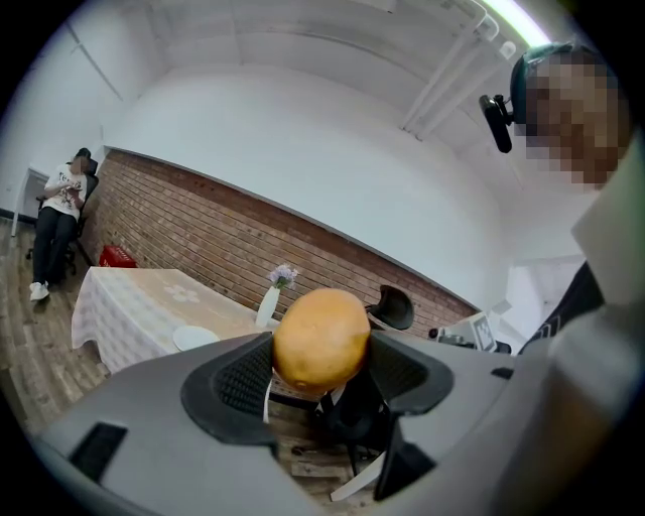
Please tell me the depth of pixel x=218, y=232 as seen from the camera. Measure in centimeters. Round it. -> 100 cm
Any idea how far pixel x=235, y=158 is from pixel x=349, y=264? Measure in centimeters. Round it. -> 117 cm
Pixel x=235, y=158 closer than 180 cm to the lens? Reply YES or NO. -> YES
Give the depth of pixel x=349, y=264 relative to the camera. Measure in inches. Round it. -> 45 in
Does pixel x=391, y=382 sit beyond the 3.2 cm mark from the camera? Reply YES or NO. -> YES
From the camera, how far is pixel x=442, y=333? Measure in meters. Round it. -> 0.20 m
